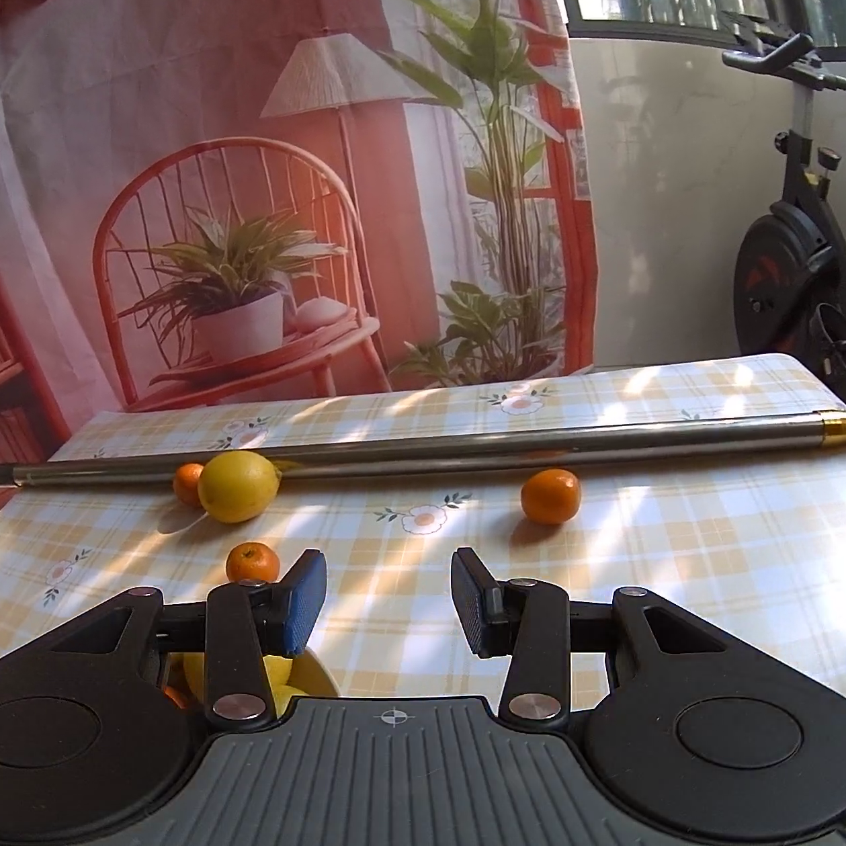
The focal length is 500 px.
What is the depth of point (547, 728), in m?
0.054
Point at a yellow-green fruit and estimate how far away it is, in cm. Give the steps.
Position in the image: (237, 483)
Endpoints: (208, 513), (264, 457)
Apparent size = √((264 − 208)² + (513 − 457)²) = 79 px
Actual size ≈ 6.0 cm
Depth = focal length × actual size ÷ apparent size = 500 × 6.0 ÷ 79 = 38.0 cm
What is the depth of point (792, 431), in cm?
29.6
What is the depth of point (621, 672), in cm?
7.1
